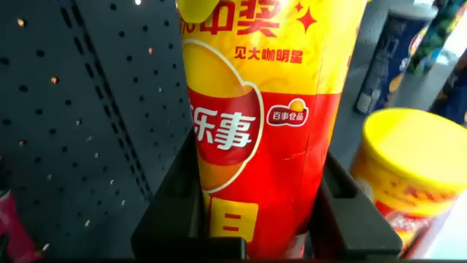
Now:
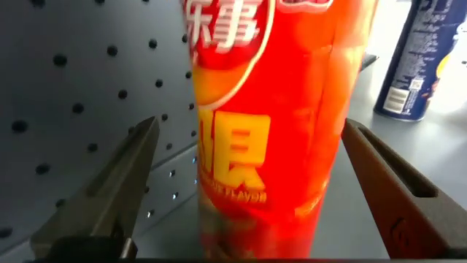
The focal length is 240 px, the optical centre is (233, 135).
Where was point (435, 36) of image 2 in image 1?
[387, 65]
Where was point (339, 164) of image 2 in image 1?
hidden
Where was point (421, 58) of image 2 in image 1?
[379, 78]
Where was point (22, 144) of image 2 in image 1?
[165, 126]
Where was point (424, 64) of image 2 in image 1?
[380, 82]
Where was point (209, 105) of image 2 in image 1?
moved
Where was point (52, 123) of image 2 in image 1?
[174, 119]
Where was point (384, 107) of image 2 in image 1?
[357, 107]
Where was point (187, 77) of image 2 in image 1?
hidden
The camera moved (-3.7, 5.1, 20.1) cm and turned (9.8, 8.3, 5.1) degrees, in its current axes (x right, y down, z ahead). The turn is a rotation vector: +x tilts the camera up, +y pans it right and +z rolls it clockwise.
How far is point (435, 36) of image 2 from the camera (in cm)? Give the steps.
Same point in image 1: (387, 65)
Lens distortion: small
Without the rotation = (387, 65) rotated by (-9.8, -8.3, -5.1) degrees = (333, 101)
Disparity in x = 333 - 435 = -102 px
Pixels from centre = 333 - 233 = 100 px
Depth = (focal length * move right - pixels from centre * move ahead) / disparity = (240 * (-3.7) - 100 * 20.1) / (-102) = (-888 - 2010) / (-102) = -2898 / (-102) = 28.4 cm
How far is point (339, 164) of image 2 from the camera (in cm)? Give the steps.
Same point in image 1: hidden, so can't triangulate
Depth ~ 27.9 cm
